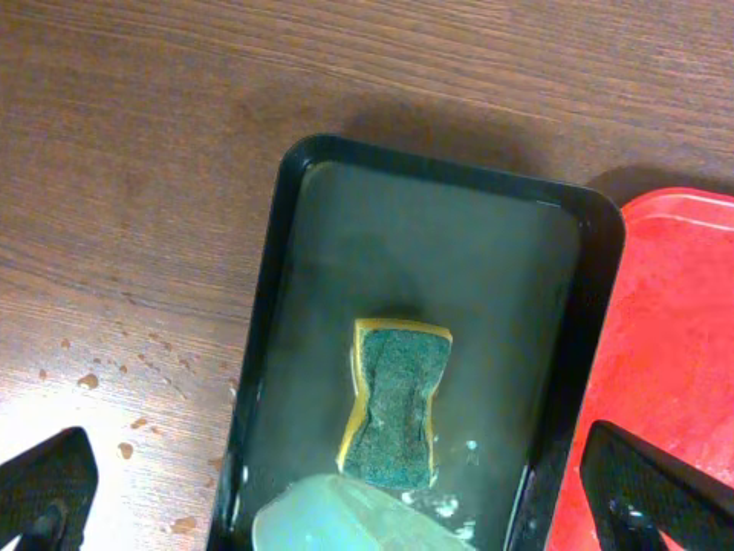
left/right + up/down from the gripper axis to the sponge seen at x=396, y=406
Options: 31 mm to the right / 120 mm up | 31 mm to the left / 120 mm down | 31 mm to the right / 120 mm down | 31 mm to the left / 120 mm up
31 mm to the right / 120 mm down
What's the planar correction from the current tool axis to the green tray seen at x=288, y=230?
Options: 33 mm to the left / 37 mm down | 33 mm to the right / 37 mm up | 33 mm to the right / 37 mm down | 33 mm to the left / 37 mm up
33 mm to the left / 37 mm down
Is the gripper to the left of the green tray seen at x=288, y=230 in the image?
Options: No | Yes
No
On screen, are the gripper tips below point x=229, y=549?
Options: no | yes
no
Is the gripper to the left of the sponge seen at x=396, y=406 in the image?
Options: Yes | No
Yes
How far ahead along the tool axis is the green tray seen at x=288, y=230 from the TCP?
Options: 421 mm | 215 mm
215 mm
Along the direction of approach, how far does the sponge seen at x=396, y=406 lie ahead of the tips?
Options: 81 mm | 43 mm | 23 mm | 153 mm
153 mm
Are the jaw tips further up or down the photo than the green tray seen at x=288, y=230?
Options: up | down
down
